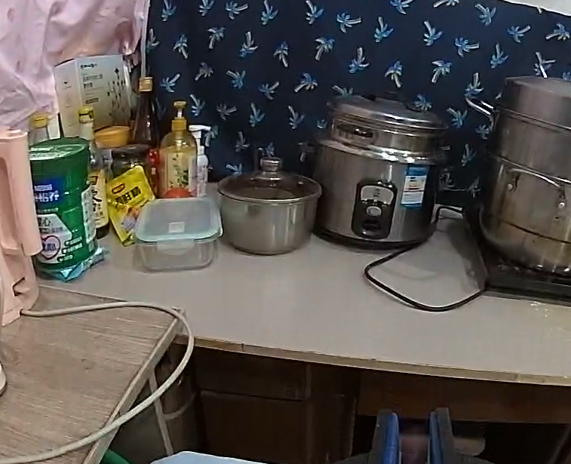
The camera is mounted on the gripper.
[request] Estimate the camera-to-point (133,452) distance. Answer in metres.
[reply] 0.654
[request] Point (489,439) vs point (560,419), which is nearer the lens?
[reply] point (560,419)
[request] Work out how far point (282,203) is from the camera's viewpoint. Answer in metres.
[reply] 0.790
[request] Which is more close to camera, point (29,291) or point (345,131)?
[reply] point (29,291)
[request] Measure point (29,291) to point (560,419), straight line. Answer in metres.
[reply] 0.903
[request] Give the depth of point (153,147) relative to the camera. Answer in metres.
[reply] 0.988
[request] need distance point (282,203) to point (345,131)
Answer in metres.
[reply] 0.170
